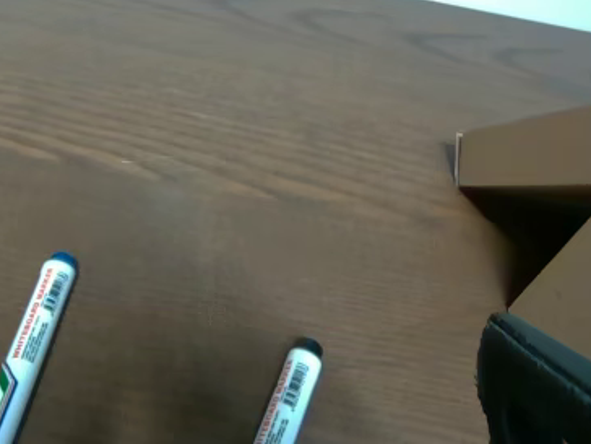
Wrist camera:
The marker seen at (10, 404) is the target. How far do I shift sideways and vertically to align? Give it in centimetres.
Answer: 8.5 cm to the left; 10.6 cm down
